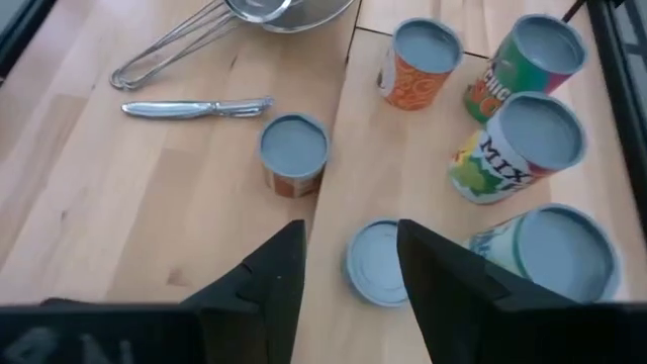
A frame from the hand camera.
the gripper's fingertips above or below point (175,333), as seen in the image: above
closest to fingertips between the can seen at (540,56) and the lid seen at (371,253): the lid
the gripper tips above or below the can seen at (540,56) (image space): below
